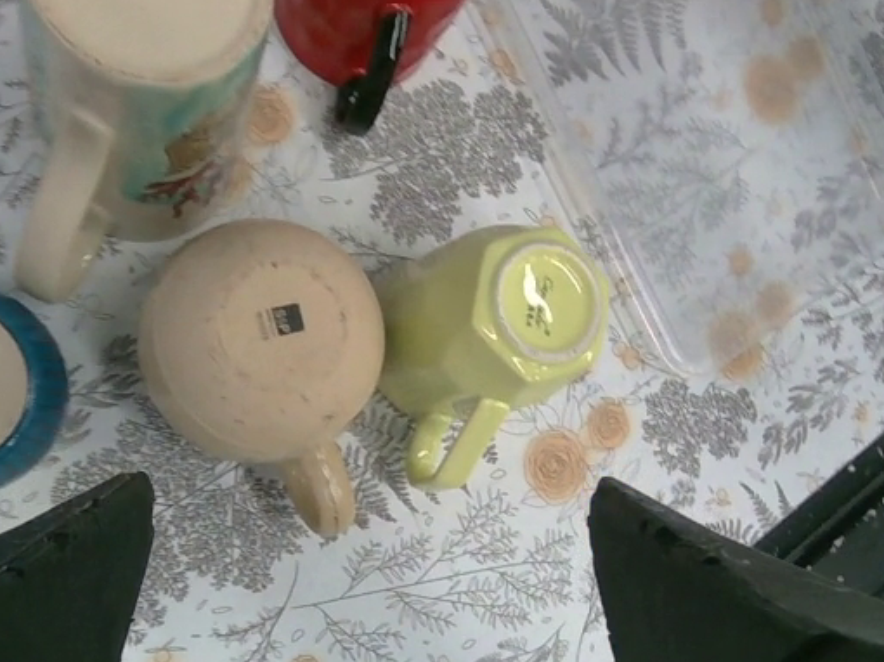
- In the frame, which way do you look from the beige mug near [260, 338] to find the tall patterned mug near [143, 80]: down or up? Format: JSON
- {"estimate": "up"}
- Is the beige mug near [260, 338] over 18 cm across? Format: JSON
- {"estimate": false}
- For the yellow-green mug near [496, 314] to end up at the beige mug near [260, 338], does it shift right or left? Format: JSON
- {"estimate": "left"}
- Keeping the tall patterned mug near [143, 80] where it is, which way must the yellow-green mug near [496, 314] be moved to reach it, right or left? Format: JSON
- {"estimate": "left"}
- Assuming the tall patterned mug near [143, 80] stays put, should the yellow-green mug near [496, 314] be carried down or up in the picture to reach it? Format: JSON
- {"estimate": "up"}
